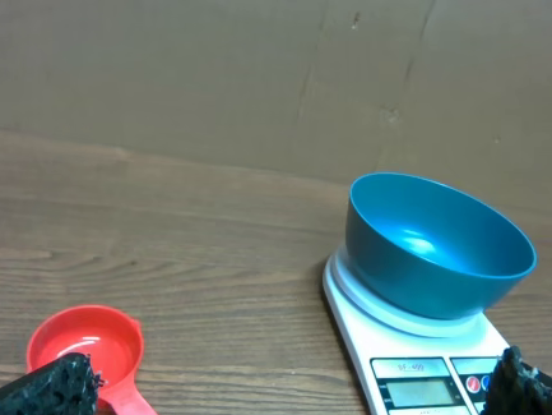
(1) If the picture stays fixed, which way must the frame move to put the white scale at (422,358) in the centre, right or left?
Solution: right
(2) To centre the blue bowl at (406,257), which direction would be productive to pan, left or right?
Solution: right
